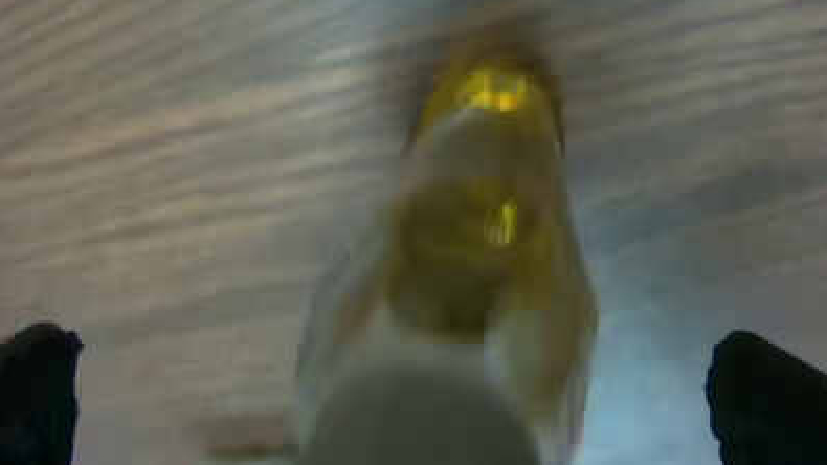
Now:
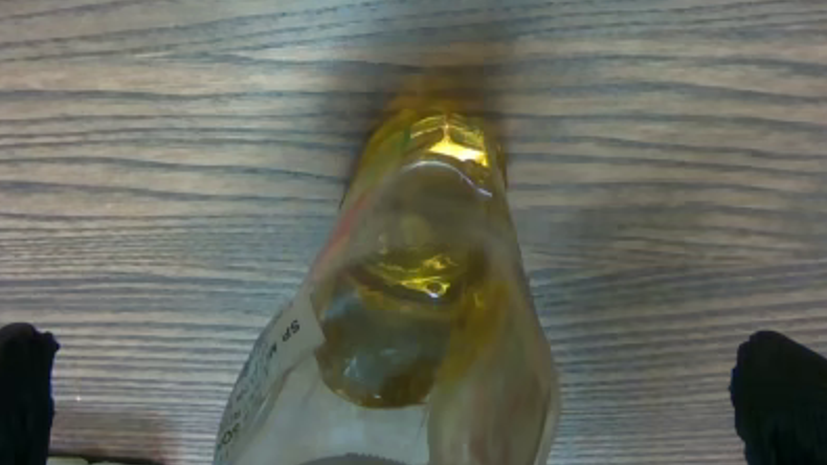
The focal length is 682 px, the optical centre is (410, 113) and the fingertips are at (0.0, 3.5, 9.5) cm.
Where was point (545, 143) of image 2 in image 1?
[594, 77]
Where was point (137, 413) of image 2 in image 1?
[285, 409]
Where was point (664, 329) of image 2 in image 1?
[764, 229]
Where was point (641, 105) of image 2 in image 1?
[681, 16]
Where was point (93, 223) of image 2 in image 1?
[205, 248]
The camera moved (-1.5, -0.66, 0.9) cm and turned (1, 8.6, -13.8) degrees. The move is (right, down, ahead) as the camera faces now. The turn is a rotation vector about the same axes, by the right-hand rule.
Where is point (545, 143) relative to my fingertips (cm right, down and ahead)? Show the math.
Match in image 1: (594, 77)
Lens distortion: small
With the camera's turn undone = (594, 77) rotated by (-1, -8.6, 13.8) degrees = (490, 121)
Parallax in x = 490 - 545 = -55 px
Pixels from centre = 490 - 410 = 80 px
Depth = (focal length × move right - pixels from centre × move ahead) / parallax = (682 × (-1.5) - 80 × 0.9) / (-55) = (-1023 - 72) / (-55) = -1095 / (-55) = 19.9 cm
Right of the camera = (x - centre x) × depth / focal length = (545 - 410) × 19.9 / 682 = 3.9 cm
Down from the camera = (y - centre y) × depth / focal length = (143 - 113) × 19.9 / 682 = 0.9 cm
Offset = (right, down, depth) - fingertips = (3.9, 0.9, 19.9) - (0.0, 3.5, 9.5) = (3.9, -2.6, 10.4) cm
Between the fingers? no
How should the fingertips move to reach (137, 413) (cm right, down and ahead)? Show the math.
Match in image 1: (285, 409)
Lens distortion: small, but the point shifts too little to triangulate reliably
Depth by eye ≈ 23.3 cm
Right of the camera ≈ -9.4 cm
Down from the camera ≈ 10.4 cm
Offset = (right, down, depth) - fingertips = (-9.4, 10.4, 23.3) - (0.0, 3.5, 9.5) = (-9.4, 6.9, 13.8) cm
Between the fingers? no
